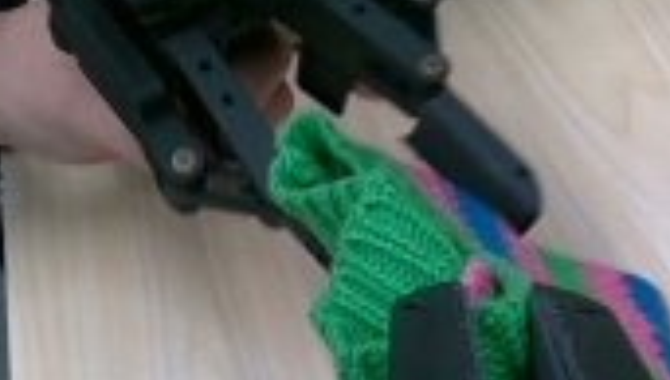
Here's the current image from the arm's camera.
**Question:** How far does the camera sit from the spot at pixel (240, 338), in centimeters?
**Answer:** 29cm

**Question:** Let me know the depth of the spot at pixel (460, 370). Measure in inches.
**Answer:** 3in

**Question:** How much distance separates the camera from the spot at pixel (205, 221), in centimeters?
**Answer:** 33cm

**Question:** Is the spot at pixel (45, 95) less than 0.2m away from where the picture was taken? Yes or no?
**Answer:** No

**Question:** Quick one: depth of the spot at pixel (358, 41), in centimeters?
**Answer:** 23cm

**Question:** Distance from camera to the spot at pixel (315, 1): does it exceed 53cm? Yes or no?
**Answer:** No

